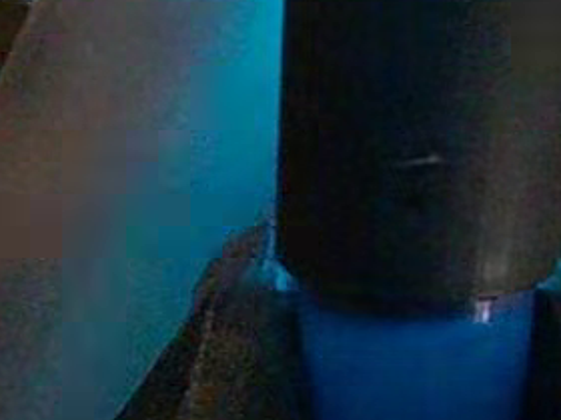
What distance separates point (345, 285) from the camera? Roughly is fine.
around 6 centimetres
What's the depth to point (481, 257)? Roughly is fine.
around 6 centimetres
Determine whether point (253, 407) is located at a distance greater than 4 centimetres from the camera. Yes or no?
yes
what depth is point (503, 379) at
Roughly is fine.
around 7 centimetres
